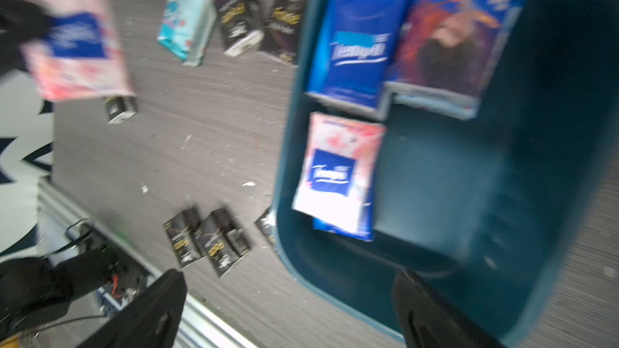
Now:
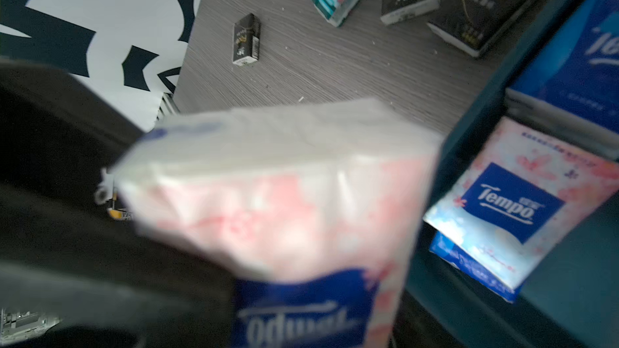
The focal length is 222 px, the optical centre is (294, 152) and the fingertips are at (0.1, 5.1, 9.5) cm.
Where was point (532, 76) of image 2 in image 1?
[314, 80]
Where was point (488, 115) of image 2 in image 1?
[306, 113]
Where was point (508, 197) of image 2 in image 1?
[330, 169]
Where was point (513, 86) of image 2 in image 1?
[308, 89]
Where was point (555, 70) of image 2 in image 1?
[323, 73]
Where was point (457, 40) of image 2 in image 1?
[281, 60]
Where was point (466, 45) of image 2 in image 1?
[288, 63]
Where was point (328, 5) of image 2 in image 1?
[180, 50]
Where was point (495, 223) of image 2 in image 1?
[330, 191]
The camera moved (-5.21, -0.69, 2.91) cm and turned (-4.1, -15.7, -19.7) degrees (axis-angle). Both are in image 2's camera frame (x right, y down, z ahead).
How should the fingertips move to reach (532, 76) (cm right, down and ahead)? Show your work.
Match in image 1: (314, 80)
Lens distortion: small
Without the rotation = (314, 80) rotated by (4.1, 15.7, 19.7) degrees = (408, 79)
Shift in x = 408 - 532 = -124 px
Pixels from centre = 408 - 294 = 114 px
Depth = (focal length × move right - pixels from centre × move ahead) / shift = (222 × (-5.21) - 114 × 2.91) / (-124) = (-1156.62 - 331.74) / (-124) = -1488.36 / (-124) = 12.0 cm
Right of the camera ≈ 12.9 cm
Down from the camera ≈ -3.8 cm
Offset = (right, down, depth) - fingertips = (12.9, -3.8, 12.0) - (0.1, 5.1, 9.5) = (12.8, -8.9, 2.5) cm
Between the fingers? no
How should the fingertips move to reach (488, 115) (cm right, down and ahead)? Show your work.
Match in image 1: (306, 113)
Lens distortion: small
Without the rotation = (306, 113) rotated by (4.1, 15.7, 19.7) degrees = (386, 111)
Shift in x = 386 - 488 = -102 px
Pixels from centre = 386 - 294 = 92 px
Depth = (focal length × move right - pixels from centre × move ahead) / shift = (222 × (-5.21) - 92 × 2.91) / (-102) = (-1156.62 - 267.72) / (-102) = -1424.34 / (-102) = 14.0 cm
Right of the camera ≈ 12.3 cm
Down from the camera ≈ -2.1 cm
Offset = (right, down, depth) - fingertips = (12.3, -2.1, 14.0) - (0.1, 5.1, 9.5) = (12.2, -7.2, 4.5) cm
Between the fingers? no
